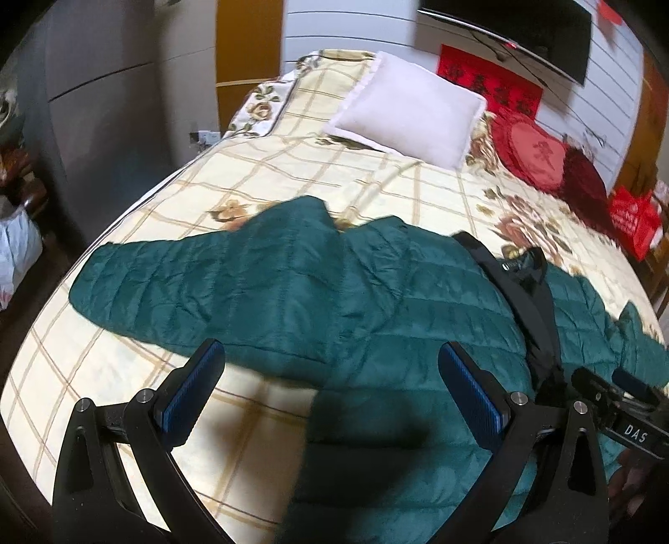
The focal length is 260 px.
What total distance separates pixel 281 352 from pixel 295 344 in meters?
0.011

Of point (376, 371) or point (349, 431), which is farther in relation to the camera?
point (376, 371)

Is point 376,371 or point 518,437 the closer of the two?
point 518,437

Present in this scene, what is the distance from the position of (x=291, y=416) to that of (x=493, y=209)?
54.1cm

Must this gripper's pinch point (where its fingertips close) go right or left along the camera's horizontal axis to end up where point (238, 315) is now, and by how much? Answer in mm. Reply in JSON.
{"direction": "left", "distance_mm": 68}

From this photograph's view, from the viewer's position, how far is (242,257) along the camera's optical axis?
21.6 cm

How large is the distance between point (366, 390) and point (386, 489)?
0.080 m

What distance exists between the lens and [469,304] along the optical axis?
0.250m

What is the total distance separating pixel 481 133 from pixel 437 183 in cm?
55.1

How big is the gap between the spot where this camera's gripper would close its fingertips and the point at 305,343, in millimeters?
42

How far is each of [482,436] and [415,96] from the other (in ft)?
2.547

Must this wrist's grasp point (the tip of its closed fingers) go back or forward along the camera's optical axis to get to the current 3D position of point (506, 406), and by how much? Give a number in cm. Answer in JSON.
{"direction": "back", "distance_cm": 7.1}

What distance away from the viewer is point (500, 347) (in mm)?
214

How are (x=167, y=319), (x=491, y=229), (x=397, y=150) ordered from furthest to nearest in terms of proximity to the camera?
(x=397, y=150)
(x=491, y=229)
(x=167, y=319)

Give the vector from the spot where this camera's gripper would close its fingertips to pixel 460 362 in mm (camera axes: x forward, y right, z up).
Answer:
(-41, 52, 0)

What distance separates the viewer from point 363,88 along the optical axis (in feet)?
1.953

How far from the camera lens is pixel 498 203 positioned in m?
0.494

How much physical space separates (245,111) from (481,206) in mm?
719

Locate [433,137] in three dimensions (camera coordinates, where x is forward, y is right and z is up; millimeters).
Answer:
(586, 277, 368)

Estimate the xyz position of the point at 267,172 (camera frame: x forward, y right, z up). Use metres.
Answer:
(0.448, -0.120, 0.191)

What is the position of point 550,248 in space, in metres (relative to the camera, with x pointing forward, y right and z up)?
(0.399, 0.468, 0.053)

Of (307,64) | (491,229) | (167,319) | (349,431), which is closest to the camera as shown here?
(349,431)

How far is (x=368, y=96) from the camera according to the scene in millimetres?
586

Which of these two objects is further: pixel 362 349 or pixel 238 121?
pixel 238 121

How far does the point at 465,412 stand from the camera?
0.079 m

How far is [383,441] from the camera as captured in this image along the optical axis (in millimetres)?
153

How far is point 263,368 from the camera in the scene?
15.8 cm
